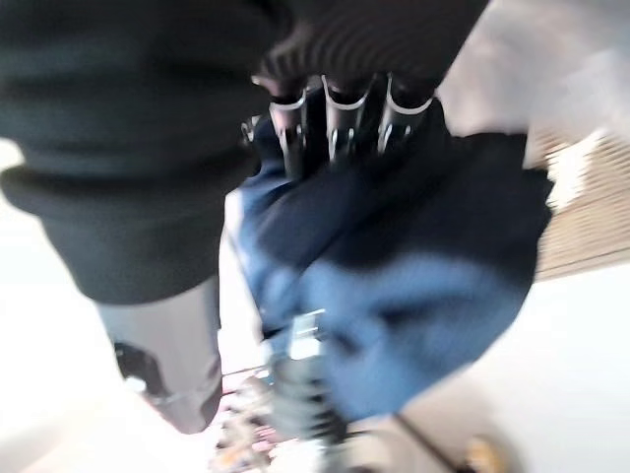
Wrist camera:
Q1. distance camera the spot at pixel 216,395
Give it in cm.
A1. ~10.1 centimetres

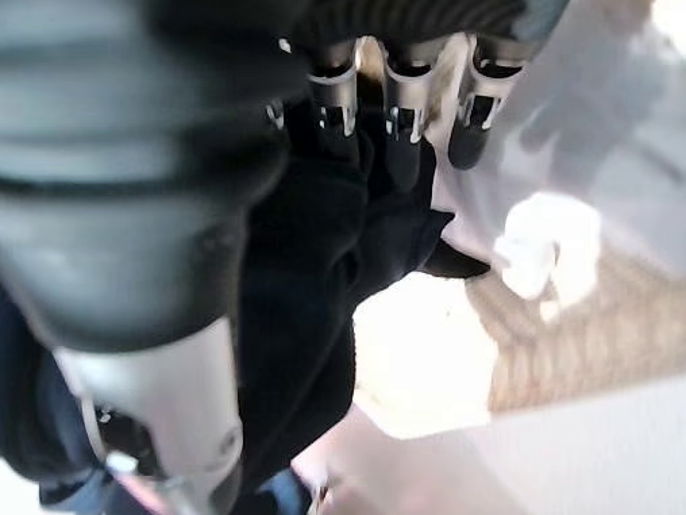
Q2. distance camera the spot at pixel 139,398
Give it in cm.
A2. ~7.0 centimetres

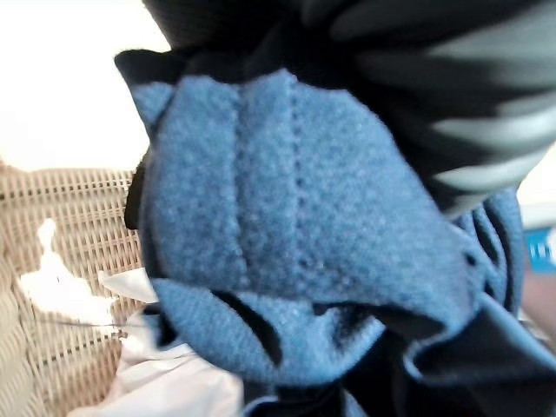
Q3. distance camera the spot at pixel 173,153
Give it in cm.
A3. ~5.6 centimetres

